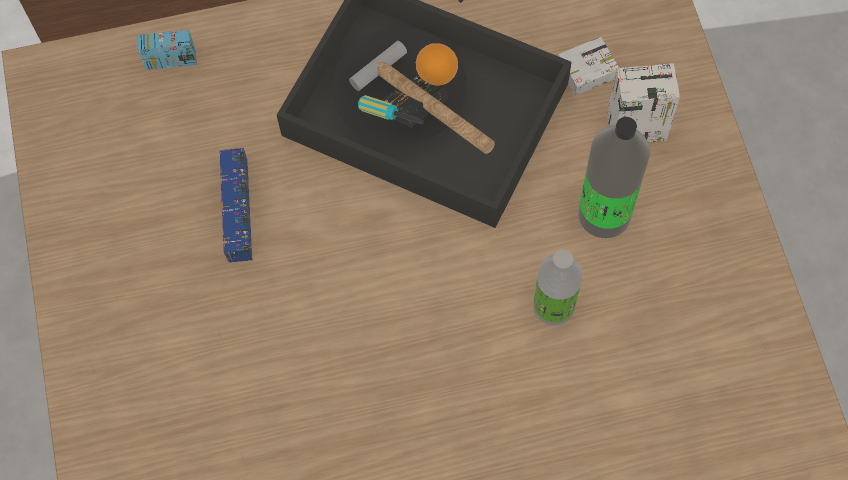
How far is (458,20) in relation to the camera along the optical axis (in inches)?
92.50

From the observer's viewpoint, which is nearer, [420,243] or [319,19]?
[420,243]

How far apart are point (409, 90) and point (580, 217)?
0.36 metres

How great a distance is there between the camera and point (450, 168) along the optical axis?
2.32m

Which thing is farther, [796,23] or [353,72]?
[796,23]

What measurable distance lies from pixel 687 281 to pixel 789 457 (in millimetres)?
320

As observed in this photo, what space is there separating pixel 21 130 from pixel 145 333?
17.36 inches

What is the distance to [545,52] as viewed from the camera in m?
2.32

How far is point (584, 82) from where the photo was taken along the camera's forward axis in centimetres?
234.6

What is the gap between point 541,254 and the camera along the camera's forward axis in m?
2.26

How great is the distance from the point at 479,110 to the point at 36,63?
2.556 ft

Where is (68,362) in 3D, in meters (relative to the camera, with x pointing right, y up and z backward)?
(-0.566, -0.195, -2.202)

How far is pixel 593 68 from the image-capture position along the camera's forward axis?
235.7 centimetres

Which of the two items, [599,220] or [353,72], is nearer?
[599,220]

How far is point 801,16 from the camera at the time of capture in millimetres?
3526

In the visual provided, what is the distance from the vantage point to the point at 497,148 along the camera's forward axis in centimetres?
233.3

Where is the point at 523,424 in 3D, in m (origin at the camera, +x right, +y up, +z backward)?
(0.155, -0.287, -2.149)
